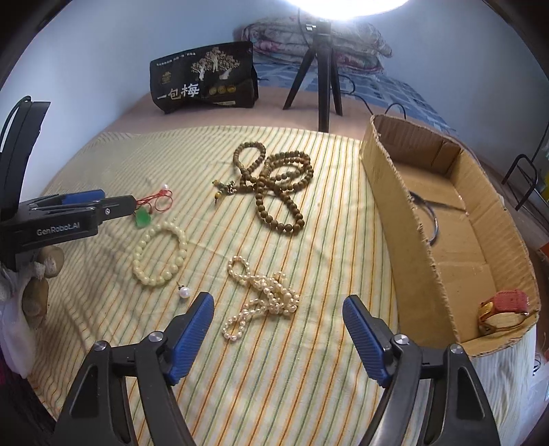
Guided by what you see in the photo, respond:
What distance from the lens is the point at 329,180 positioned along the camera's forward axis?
0.223 m

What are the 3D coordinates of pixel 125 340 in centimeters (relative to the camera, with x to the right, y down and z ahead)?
(-12.0, 8.1, 12.3)

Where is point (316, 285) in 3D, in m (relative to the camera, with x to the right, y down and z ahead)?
(0.030, 0.035, 0.154)

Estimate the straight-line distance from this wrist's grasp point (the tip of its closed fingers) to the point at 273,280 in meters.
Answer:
0.023

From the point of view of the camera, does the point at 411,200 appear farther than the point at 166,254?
No

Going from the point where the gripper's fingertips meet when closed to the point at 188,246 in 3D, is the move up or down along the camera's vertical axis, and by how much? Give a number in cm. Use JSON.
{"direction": "up", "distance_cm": 3.0}

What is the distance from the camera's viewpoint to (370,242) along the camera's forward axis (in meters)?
0.175

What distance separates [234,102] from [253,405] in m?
0.454

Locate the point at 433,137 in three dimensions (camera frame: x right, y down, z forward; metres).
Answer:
(0.216, -0.139, 0.204)

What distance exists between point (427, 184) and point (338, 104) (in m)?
0.239

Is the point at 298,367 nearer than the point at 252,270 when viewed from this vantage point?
Yes

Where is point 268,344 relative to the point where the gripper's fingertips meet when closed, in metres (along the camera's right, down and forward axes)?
(-0.006, 0.035, 0.001)

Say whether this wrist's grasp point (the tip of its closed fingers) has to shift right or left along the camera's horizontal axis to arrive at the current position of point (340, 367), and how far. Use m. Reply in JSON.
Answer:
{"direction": "right", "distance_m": 0.043}

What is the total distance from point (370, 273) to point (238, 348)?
0.116m

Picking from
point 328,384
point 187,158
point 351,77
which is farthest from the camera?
point 351,77

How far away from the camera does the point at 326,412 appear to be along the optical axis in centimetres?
10.1

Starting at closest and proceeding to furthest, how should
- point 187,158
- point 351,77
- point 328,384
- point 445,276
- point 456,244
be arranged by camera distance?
point 328,384 → point 445,276 → point 456,244 → point 187,158 → point 351,77

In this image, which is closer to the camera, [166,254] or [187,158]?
[166,254]

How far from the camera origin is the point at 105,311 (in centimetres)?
13.4

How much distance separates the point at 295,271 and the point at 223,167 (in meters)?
0.152

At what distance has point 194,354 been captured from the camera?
7.8 cm

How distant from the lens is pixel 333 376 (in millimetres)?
116

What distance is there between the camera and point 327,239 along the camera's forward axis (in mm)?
177

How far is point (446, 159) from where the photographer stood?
0.719ft

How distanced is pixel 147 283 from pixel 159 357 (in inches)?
4.24

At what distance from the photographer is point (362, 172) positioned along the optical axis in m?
0.232

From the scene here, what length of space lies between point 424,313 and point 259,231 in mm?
142
